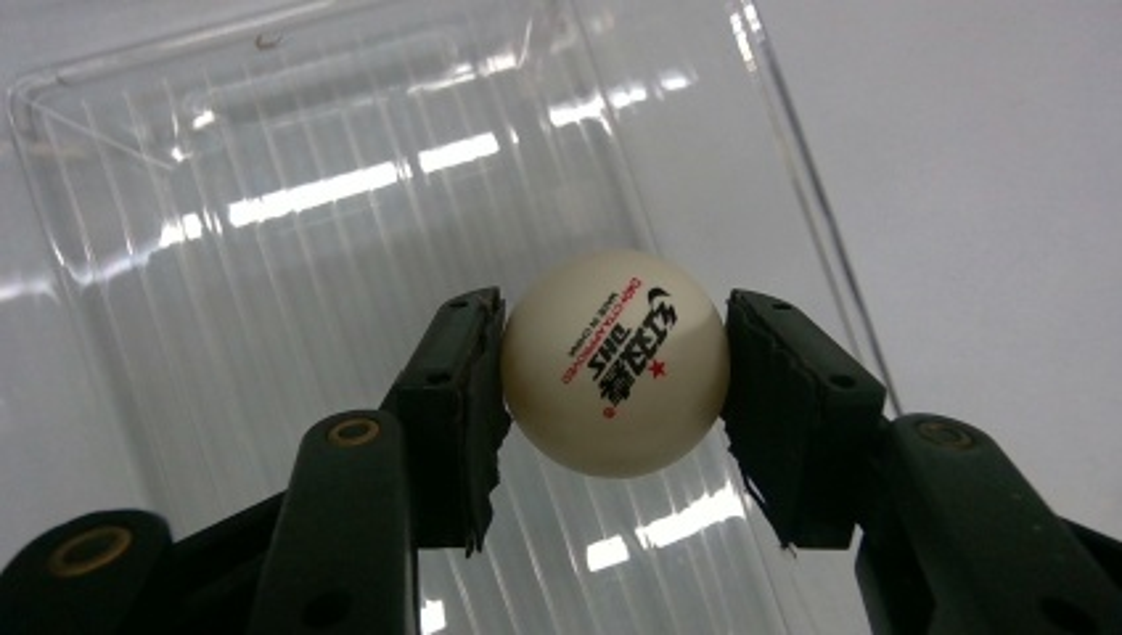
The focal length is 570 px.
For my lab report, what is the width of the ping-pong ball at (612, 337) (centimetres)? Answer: Approximately 3.3 cm.
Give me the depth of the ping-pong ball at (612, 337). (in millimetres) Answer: Approximately 76 mm.
